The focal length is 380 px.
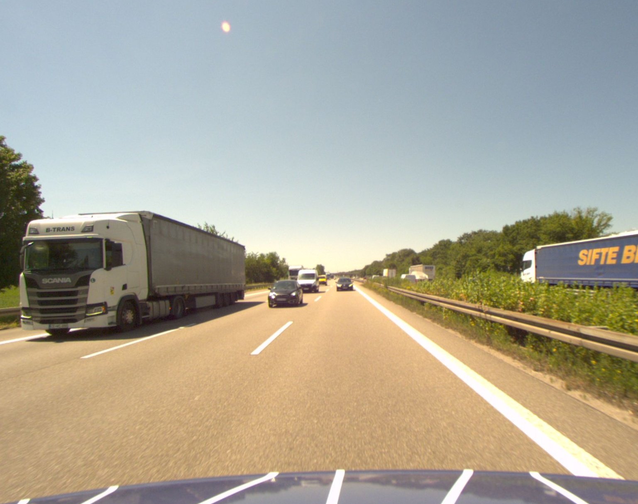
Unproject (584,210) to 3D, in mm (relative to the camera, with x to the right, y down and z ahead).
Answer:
(44483, -6870, 61431)

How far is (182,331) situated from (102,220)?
4.36 meters

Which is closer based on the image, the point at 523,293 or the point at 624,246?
the point at 523,293

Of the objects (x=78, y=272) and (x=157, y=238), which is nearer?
(x=78, y=272)

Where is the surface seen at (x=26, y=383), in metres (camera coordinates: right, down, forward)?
(-4.92, 2.24, 6.53)

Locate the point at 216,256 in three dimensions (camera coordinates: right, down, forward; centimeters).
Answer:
(-550, 28, 2094)

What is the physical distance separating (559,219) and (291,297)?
61981 mm

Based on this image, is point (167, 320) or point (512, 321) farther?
point (167, 320)

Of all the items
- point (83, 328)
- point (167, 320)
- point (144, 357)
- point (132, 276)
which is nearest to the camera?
point (144, 357)

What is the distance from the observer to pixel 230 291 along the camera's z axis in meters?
23.2

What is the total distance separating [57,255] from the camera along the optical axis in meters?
12.6

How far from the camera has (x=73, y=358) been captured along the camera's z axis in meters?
8.75

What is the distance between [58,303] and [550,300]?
1267cm

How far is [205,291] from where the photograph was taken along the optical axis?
18.9 m

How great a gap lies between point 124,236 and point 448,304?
10530 millimetres

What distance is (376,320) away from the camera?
13.8m

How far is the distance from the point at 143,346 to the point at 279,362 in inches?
178

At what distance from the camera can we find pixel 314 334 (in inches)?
427

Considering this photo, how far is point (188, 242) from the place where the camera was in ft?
56.7

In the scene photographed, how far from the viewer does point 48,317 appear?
1117 centimetres

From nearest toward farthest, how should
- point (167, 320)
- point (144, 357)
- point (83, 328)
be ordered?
1. point (144, 357)
2. point (83, 328)
3. point (167, 320)

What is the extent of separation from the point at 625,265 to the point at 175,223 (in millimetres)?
22977

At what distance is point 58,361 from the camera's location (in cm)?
847
